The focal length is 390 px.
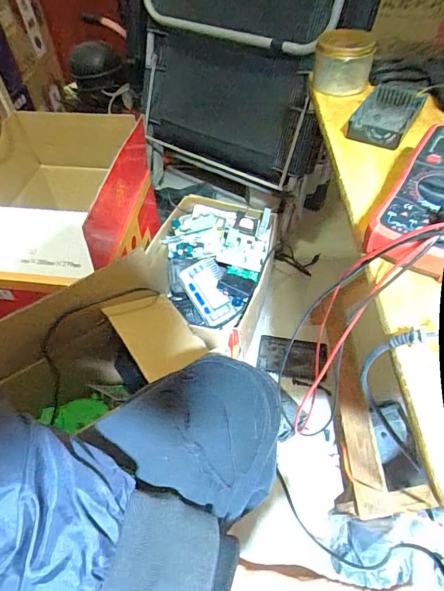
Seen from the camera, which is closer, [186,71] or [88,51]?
[186,71]

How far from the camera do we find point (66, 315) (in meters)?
0.585

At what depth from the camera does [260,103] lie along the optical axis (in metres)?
0.910

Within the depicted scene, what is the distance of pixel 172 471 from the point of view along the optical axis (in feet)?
1.060

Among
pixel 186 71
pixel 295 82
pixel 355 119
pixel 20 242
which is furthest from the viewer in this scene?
pixel 186 71

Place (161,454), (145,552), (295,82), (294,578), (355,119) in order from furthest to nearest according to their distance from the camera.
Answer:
(295,82) > (294,578) > (355,119) > (161,454) > (145,552)

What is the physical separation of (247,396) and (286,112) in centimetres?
73.8

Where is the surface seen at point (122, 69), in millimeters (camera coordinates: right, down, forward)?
(-290, -660, 1134)

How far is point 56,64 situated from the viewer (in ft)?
4.386

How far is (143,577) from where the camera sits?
9.96 inches

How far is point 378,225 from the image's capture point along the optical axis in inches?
13.54

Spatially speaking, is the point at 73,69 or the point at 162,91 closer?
the point at 162,91

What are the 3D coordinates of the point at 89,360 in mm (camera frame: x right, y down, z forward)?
(-233, 113, 681)

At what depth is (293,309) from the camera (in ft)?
3.489

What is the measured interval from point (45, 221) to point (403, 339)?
67.0 cm

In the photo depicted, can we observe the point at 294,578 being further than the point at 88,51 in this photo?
No

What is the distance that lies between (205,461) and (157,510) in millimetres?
57

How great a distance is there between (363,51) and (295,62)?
309 mm

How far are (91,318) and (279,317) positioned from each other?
0.578 m

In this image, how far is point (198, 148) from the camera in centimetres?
102.6

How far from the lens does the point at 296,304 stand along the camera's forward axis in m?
1.064

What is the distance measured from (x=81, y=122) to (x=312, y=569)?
0.980 meters

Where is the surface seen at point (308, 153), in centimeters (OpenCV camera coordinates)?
(20.5, -33.3, 91.5)
